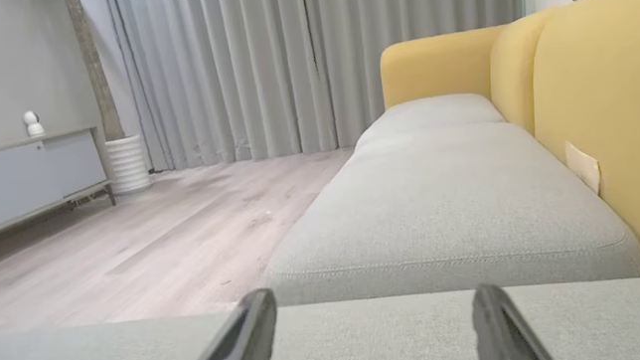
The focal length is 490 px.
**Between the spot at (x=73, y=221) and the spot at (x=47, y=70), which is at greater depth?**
the spot at (x=47, y=70)

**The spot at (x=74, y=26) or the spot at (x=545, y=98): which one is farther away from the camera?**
the spot at (x=74, y=26)

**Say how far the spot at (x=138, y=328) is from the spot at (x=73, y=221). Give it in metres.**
around 2.80 metres

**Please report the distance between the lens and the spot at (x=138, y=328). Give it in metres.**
around 0.52 metres

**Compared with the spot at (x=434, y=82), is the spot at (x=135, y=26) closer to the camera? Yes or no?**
no

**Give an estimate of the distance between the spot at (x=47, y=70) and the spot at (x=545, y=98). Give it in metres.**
around 3.21 metres

